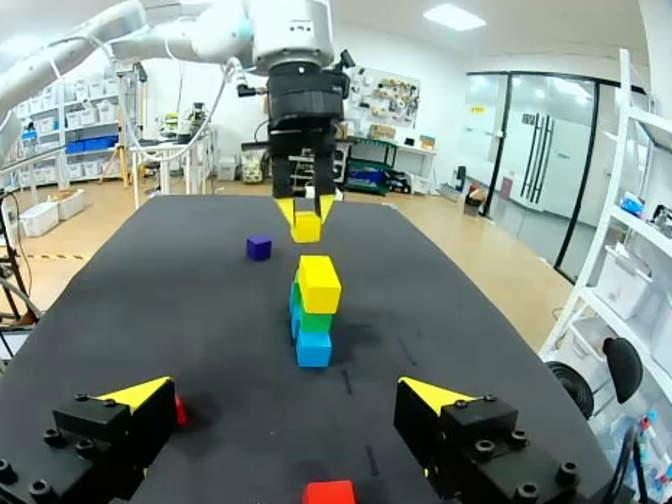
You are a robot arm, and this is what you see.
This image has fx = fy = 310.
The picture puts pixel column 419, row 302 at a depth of 1.4 feet.
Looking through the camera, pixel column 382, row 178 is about 13.7 feet away.
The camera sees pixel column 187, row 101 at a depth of 11.4 feet.
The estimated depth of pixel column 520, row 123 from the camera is 11.2 feet.
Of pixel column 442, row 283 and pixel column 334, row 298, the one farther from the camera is pixel column 442, row 283.
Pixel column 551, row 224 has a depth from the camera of 10.0 feet.
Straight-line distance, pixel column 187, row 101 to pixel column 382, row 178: 9.5 feet.
